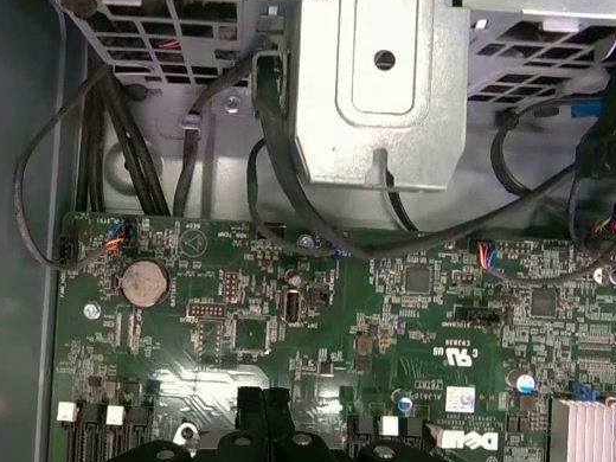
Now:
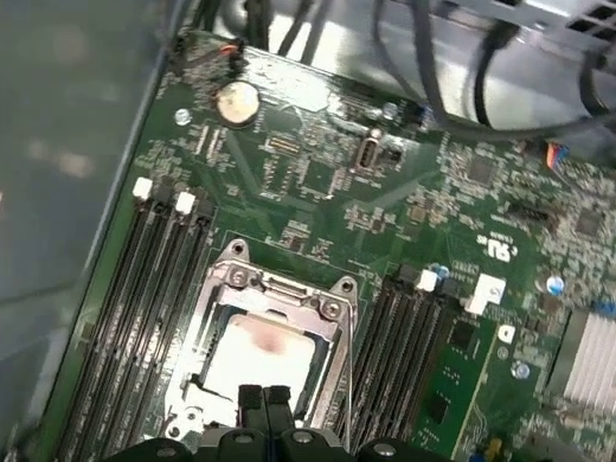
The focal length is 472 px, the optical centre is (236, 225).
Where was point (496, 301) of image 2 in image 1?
[471, 410]
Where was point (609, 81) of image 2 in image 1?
[525, 138]
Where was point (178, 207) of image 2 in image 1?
[109, 421]
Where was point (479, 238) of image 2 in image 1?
[435, 350]
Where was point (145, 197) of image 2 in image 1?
[71, 419]
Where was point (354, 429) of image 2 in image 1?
out of view
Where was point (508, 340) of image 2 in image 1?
[494, 447]
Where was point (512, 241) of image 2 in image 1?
[469, 343]
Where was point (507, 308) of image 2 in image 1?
[484, 415]
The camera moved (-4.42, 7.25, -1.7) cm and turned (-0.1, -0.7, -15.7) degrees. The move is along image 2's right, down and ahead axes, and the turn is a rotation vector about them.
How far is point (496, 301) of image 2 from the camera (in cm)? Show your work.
Same point in image 1: (471, 410)
Lens distortion: small
Corrected for the turn = (471, 410) rotated by (0.1, 0.7, 15.7) degrees = (419, 468)
Parallax in y = 468 - 301 = 167 px
Pixels from centre = 468 - 225 = 243 px
Depth = (focal length * move down - pixels from centre * move ahead) / parallax = (472 * 7.25 - 243 * (-1.7)) / 167 = (3422 - (-413.1)) / 167 = 3835.1 / 167 = 23.0 cm
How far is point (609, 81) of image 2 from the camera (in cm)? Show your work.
Same point in image 1: (525, 138)
Lens distortion: small
Corrected for the turn = (525, 138) rotated by (0.1, 0.7, 15.7) degrees = (546, 219)
Parallax in y = 219 - 81 = 138 px
Pixels from centre = 219 - 225 = -6 px
Depth = (focal length * move down - pixels from centre * move ahead) / parallax = (472 * 7.25 - (-6) * (-1.7)) / 138 = (3422 - 10.2) / 138 = 3411.8 / 138 = 24.7 cm
